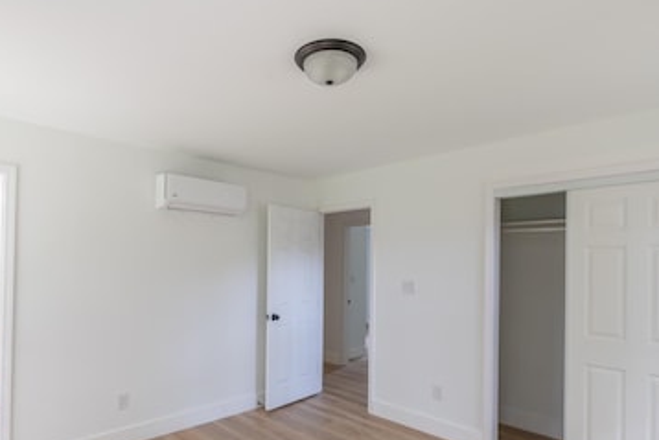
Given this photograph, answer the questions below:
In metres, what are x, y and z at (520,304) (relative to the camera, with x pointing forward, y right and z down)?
(3.78, 1.66, 0.78)

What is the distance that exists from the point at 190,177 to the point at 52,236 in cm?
111

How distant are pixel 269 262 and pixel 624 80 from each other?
9.51 feet

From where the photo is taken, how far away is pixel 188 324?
348 centimetres

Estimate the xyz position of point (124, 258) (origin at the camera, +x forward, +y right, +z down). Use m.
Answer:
(3.13, -1.61, 0.32)

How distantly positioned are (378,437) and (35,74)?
132 inches

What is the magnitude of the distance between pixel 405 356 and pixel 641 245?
188 centimetres

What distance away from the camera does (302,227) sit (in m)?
4.38

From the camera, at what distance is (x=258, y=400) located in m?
3.92

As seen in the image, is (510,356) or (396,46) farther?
(510,356)

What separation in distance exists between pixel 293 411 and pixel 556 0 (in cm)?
361

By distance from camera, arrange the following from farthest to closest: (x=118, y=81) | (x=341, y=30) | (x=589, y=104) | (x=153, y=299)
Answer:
(x=153, y=299), (x=589, y=104), (x=118, y=81), (x=341, y=30)

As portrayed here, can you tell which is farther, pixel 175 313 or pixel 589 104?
pixel 175 313

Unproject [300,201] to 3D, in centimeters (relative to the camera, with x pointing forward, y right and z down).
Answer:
(454, -34, -16)

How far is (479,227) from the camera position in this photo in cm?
334

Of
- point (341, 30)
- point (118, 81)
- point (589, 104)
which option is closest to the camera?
point (341, 30)

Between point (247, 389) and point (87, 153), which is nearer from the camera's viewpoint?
point (87, 153)

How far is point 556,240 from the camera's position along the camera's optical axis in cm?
363

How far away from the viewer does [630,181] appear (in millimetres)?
2760

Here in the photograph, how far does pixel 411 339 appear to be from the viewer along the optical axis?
3642 mm

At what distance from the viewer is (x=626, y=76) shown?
2.28 meters

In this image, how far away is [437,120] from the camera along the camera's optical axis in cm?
287

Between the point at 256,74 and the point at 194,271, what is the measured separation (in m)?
2.01
